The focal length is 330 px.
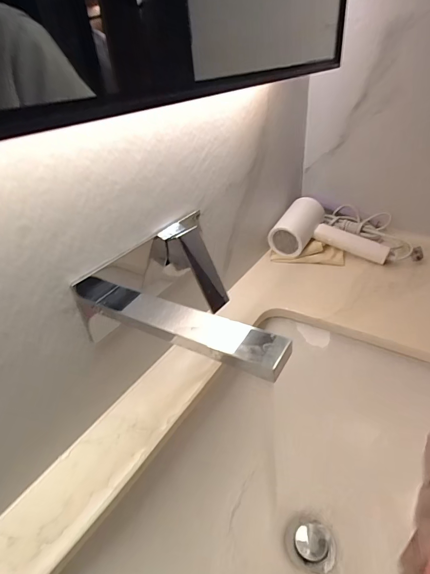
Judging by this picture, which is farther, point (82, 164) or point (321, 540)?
point (321, 540)

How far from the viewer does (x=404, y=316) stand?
517 mm

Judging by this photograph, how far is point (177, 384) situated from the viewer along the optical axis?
42.4cm

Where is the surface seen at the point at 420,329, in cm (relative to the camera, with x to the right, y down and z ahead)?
(30.3, 6.2, 48.9)

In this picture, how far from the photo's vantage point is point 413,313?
519 mm

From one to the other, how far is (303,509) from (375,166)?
664mm

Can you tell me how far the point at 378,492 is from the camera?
0.42m

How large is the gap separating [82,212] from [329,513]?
1.518 feet

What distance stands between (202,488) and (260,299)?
288 millimetres

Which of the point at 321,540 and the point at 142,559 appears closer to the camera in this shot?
the point at 142,559

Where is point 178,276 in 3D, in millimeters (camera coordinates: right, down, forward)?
(-49, -15, 445)

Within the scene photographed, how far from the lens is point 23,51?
13.95 inches

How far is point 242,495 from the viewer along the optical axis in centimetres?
43.8

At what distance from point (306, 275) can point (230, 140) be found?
0.916 ft

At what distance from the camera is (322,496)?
17.22 inches

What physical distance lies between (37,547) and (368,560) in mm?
354

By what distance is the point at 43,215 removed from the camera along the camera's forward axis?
0.28m

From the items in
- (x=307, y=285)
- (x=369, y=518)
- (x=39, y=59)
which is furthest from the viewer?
(x=307, y=285)

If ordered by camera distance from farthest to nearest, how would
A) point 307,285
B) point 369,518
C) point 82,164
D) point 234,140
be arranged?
point 307,285
point 234,140
point 369,518
point 82,164

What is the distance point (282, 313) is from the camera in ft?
1.80

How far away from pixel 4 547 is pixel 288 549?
1.001 feet

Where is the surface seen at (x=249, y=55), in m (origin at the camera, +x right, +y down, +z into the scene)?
(0.102, -0.687, 0.986)

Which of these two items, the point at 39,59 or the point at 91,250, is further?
the point at 39,59
